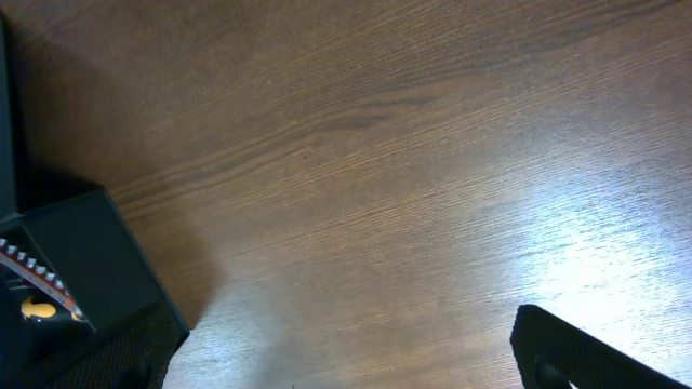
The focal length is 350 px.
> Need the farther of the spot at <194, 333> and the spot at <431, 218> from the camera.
The spot at <194, 333>
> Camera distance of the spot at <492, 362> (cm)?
34.0 cm
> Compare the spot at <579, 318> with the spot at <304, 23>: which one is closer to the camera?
The spot at <304, 23>
